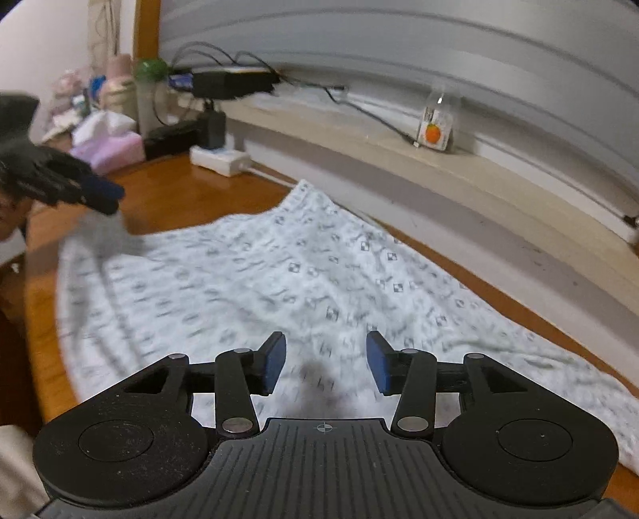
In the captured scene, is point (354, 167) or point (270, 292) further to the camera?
point (354, 167)

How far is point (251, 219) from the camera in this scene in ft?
1.051

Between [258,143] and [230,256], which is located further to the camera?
[258,143]

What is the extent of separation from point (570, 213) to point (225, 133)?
537 millimetres

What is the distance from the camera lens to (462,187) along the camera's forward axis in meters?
0.260

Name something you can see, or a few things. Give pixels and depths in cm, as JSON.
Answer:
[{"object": "printed cloth", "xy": [279, 272], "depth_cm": 25.7}]

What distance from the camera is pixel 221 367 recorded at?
0.082 m

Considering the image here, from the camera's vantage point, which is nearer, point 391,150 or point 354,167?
point 391,150

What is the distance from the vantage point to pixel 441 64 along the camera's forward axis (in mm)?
306

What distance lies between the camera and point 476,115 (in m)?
0.327

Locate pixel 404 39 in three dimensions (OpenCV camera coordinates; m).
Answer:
(0.107, -0.320, 0.318)

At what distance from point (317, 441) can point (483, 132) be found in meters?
0.414

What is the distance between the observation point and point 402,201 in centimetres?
37.2

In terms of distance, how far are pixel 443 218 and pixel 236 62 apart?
1.819 ft

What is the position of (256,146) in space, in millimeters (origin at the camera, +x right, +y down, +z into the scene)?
(-134, -230, 521)

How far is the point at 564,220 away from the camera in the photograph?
223 mm

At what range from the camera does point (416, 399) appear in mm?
68

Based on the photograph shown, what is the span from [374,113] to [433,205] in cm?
15.7
